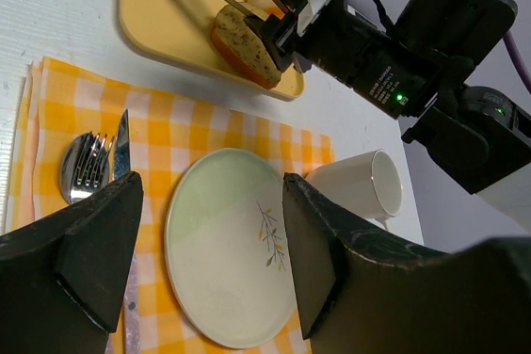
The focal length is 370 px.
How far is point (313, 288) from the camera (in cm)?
9.6
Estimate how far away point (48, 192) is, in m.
0.29
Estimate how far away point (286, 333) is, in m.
0.42
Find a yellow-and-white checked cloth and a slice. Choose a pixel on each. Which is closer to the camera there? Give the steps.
Yellow-and-white checked cloth: at (69, 102), depth ≈ 31.8 cm
Slice: at (234, 40), depth ≈ 45.6 cm
Compare the depths: 31.8 < 45.6
Answer: yellow-and-white checked cloth
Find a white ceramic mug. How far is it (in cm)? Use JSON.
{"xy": [362, 183], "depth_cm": 44.1}
